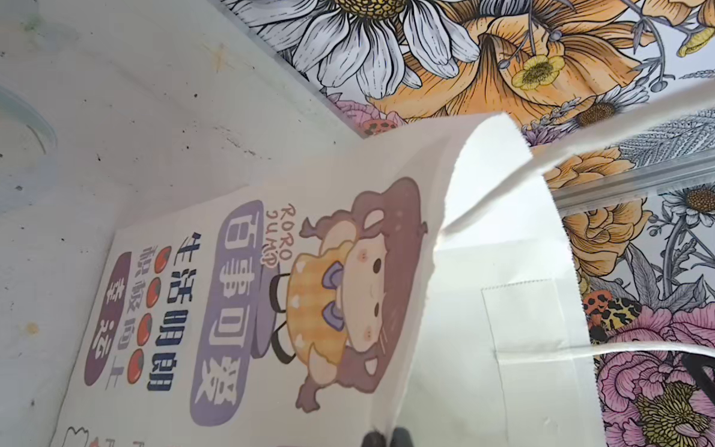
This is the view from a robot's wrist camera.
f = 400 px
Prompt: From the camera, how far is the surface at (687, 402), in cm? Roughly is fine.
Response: approximately 59 cm

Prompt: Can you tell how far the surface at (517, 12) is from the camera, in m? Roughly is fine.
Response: approximately 0.44 m

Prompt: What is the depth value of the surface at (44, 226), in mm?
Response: approximately 267 mm

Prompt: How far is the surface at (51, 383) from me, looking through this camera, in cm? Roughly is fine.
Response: approximately 25 cm

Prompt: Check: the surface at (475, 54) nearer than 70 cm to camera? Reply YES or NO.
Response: YES

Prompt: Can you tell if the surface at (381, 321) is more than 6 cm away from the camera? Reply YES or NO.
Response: YES

